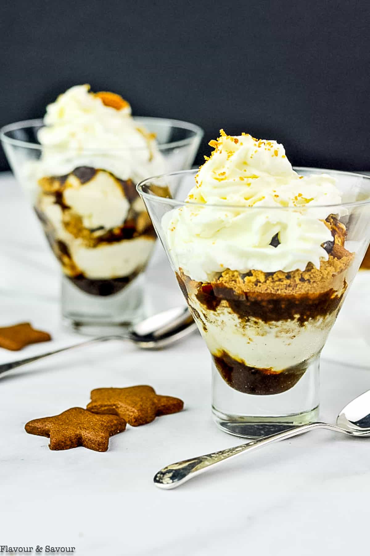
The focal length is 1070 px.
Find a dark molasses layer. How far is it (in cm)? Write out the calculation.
Location: (271, 303)
Edge pixels: (196, 297), (338, 307)
Size in the image = sqrt((338 - 196)^2 + (307 - 297)^2) = 142 px
Real size: about 5.8 cm
Distance = focal length * real size / size in the image = 1070 * 5.8 / 142 = 43.7 cm
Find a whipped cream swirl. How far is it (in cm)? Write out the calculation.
Location: (251, 212)
Edge pixels: (165, 232), (339, 192)
Size in the image = sqrt((339 - 165)^2 + (232 - 192)^2) = 179 px
Real size: about 7.2 cm
Distance = focal length * real size / size in the image = 1070 * 7.2 / 179 = 43.0 cm
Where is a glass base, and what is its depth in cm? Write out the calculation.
Location: (261, 423)
Edge pixels: (218, 426), (317, 419)
Size in the image = sqrt((317 - 218)^2 + (426 - 419)^2) = 99 px
Real size: about 4.3 cm
Distance = focal length * real size / size in the image = 1070 * 4.3 / 99 = 46.5 cm
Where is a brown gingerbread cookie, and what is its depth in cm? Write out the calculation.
Location: (77, 430)
Edge pixels: (24, 427), (124, 430)
Size in the image = sqrt((124 - 24)^2 + (430 - 427)^2) = 100 px
Real size: about 4.2 cm
Distance = focal length * real size / size in the image = 1070 * 4.2 / 100 = 44.9 cm
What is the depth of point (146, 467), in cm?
43.0
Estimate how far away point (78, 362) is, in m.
0.55
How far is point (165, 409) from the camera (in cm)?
48.2
